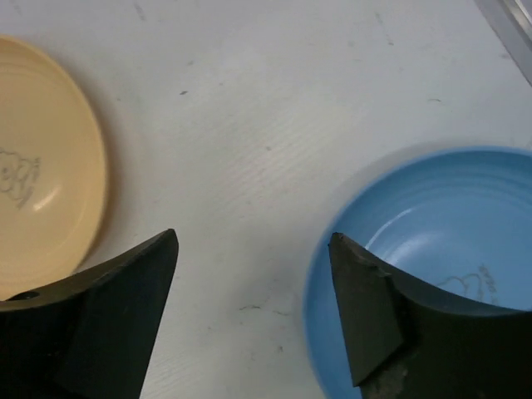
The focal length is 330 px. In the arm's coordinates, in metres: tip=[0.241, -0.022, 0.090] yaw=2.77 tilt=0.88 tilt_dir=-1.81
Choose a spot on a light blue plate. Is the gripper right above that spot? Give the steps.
Light blue plate: at (447, 216)
Where the gripper would land: (275, 226)
Error right in the picture ≈ 0.110 m
Error up in the picture ≈ 0.009 m
Picture right, in the arm's axes = (cos(yaw), sin(yaw)) = (cos(2.77), sin(2.77)) = (-0.932, 0.363)
Picture up, in the arm's axes = (-sin(yaw), cos(yaw)) = (-0.363, -0.932)
Move = error right × picture right + error up × picture up = 0.110 × (-0.932, 0.363) + 0.009 × (-0.363, -0.932) = (-0.106, 0.032) m
Goal = tip + move = (0.241, -0.022) + (-0.106, 0.032) = (0.135, 0.010) m
Length of the move = √((-0.106)² + 0.032²) = 0.111 m
Lined up (within 0.02 m)? 0.111 ≥ 0.02, so no
